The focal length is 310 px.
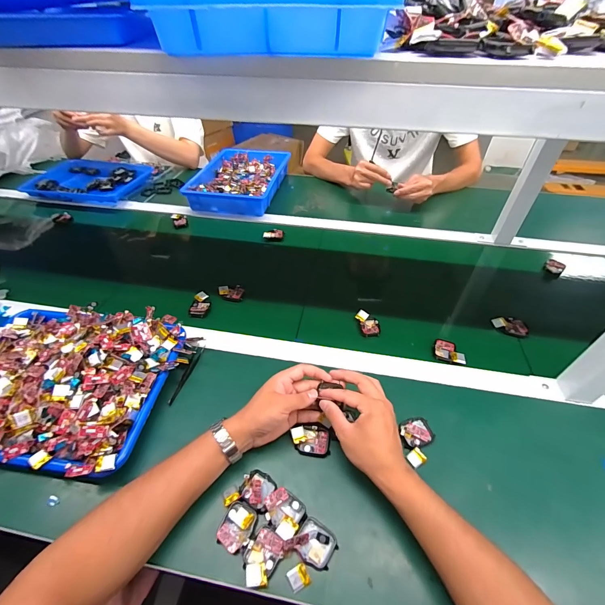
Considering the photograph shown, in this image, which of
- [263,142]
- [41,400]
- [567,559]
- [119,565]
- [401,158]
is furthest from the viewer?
[263,142]

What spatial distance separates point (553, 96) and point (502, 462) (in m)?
0.424

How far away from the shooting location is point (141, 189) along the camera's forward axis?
964 millimetres

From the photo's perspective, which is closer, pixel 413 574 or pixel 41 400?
pixel 413 574

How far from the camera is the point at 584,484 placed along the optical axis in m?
0.401

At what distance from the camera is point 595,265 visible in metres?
0.734

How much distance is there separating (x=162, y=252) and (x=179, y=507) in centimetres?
119.5

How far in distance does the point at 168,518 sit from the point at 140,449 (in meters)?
0.132

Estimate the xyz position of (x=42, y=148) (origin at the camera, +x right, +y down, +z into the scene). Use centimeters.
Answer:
(-88.7, -52.5, 107.3)

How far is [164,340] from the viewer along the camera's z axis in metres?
0.528

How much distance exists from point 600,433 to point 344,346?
384 mm

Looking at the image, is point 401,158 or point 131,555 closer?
point 131,555

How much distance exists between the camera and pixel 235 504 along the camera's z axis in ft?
1.278

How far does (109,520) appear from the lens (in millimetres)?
327

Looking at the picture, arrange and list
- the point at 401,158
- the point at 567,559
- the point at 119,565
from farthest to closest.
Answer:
the point at 401,158 > the point at 567,559 > the point at 119,565

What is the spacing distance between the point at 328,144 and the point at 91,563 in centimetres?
112.6

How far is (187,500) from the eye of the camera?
0.369 m

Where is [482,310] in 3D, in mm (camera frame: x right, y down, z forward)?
(497, 23, 870)

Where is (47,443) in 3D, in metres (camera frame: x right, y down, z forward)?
(-0.329, 0.183, 0.406)

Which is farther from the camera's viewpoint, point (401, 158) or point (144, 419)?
point (401, 158)

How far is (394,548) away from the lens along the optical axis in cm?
36.3

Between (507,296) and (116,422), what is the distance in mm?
872

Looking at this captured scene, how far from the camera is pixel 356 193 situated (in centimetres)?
109.2
